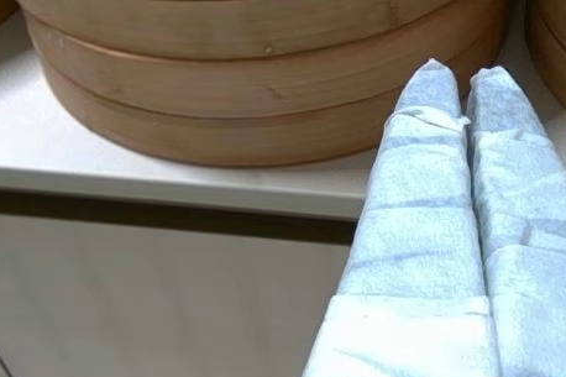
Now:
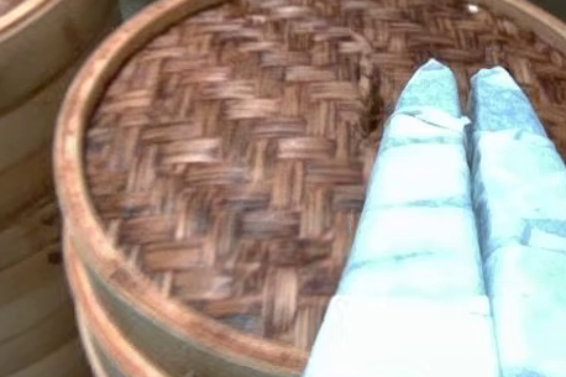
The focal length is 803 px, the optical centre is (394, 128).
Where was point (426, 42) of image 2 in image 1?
out of view
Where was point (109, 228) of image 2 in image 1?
out of view
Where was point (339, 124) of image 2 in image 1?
out of view
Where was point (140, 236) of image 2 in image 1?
out of view
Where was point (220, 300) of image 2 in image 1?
out of view
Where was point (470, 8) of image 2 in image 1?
out of view
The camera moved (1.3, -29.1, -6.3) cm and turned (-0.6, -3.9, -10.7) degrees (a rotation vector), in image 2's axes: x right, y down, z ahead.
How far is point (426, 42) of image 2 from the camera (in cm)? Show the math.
Match in image 1: out of view, so can't triangulate
Estimated depth ≈ 41.9 cm
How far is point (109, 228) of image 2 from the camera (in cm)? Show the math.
Match in image 1: out of view, so can't triangulate
Estimated depth ≈ 32.2 cm
